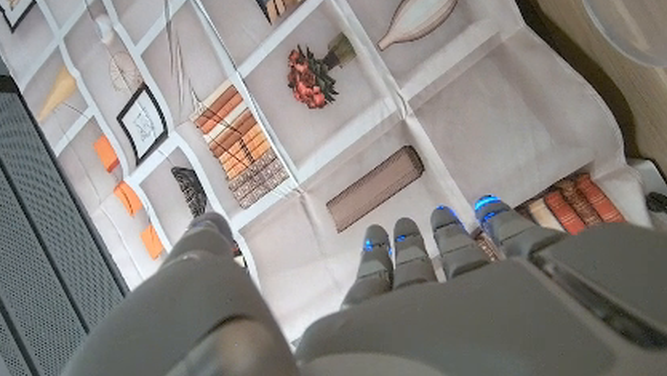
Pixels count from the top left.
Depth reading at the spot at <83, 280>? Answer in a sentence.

I'd say 1.317 meters.

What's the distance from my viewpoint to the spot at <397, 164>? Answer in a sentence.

The spot at <397, 164> sits about 0.539 meters away.

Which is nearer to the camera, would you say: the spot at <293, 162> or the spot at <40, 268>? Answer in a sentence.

It's the spot at <293, 162>.

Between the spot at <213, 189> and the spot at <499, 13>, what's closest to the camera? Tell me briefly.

the spot at <499, 13>

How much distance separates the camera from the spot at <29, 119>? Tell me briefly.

Roughly 1.456 meters.

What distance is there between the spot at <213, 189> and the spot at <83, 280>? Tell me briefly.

Roughly 1.065 meters.

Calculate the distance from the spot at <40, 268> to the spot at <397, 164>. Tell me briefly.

Somewhere around 1.358 meters.

